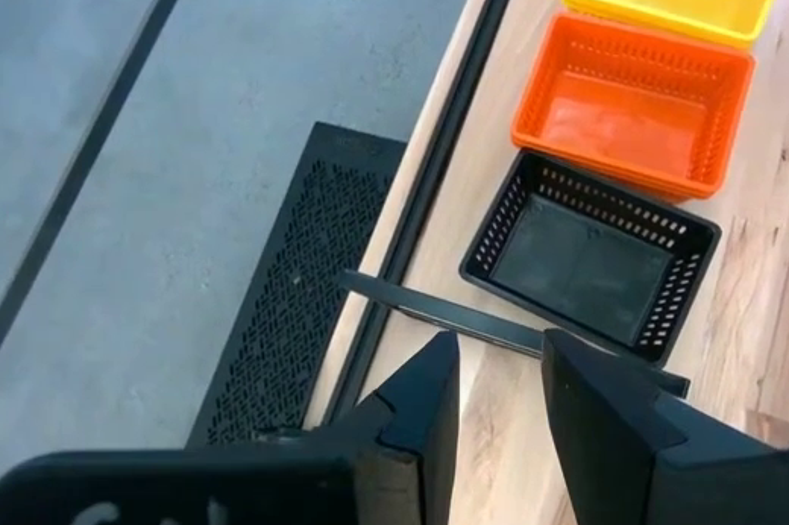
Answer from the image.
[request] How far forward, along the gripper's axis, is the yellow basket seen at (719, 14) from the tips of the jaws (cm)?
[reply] 33.8 cm
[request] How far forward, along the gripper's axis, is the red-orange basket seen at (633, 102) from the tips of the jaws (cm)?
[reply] 35.4 cm
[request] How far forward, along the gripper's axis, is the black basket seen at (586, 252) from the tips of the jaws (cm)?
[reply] 29.4 cm
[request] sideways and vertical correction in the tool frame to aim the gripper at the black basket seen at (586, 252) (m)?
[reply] Right 0.099 m, then down 0.073 m
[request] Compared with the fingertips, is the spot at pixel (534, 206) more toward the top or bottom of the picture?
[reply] Top
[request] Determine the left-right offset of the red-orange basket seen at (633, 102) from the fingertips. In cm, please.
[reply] Right 14.5 cm
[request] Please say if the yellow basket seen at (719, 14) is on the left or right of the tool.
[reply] Right
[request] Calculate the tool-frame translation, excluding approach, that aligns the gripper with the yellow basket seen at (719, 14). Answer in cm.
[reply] Right 20.1 cm, then up 11.3 cm
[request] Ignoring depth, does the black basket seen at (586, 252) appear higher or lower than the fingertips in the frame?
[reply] Higher
